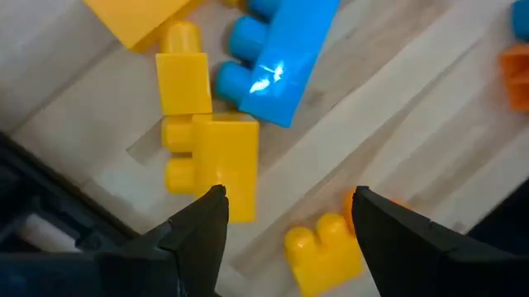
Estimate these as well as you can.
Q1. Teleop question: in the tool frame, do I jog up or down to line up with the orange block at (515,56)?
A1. Up

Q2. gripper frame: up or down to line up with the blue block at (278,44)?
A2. Up

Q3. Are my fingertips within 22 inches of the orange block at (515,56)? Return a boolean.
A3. True

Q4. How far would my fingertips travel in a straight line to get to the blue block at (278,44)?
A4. ~4.3 inches

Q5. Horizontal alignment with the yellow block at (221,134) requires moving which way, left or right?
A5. Left

